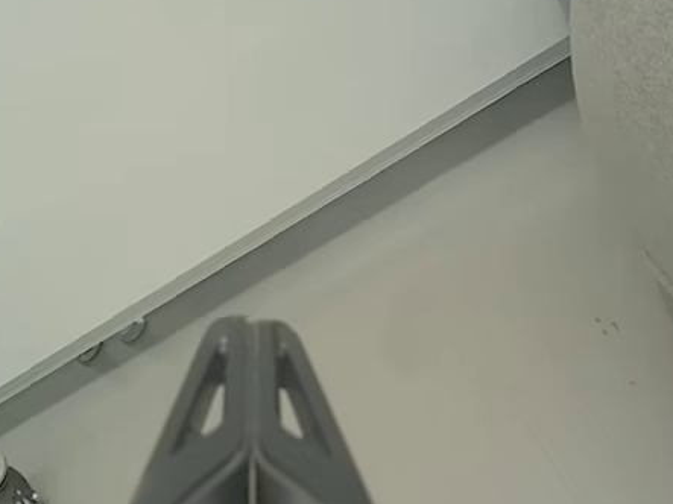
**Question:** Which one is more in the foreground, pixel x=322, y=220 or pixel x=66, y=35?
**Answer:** pixel x=66, y=35

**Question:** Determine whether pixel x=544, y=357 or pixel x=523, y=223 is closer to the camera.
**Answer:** pixel x=544, y=357

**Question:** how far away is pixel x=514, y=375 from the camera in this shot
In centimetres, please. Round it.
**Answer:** 62

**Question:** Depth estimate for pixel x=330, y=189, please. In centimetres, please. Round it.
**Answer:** 77

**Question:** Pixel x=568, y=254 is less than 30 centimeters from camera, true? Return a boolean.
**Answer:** false

